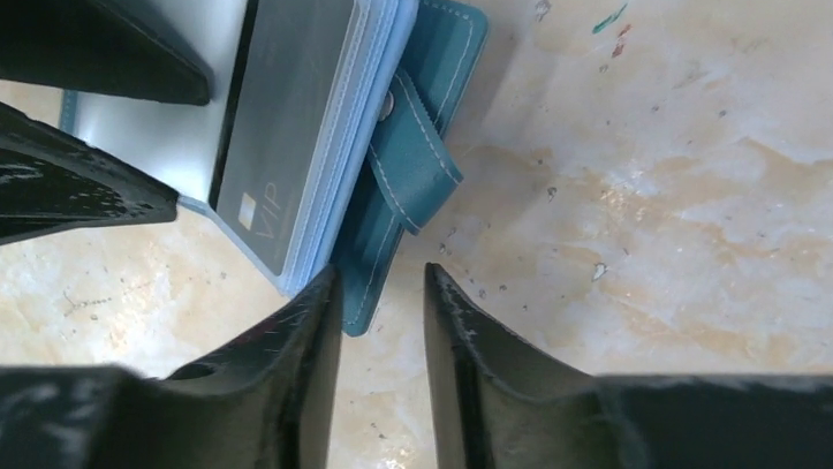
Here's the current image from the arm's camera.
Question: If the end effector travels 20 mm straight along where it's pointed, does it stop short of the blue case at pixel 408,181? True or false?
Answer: False

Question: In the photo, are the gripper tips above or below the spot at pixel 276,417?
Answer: Above

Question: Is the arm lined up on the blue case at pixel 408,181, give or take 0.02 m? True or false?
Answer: False

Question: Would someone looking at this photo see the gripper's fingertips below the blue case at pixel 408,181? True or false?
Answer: True

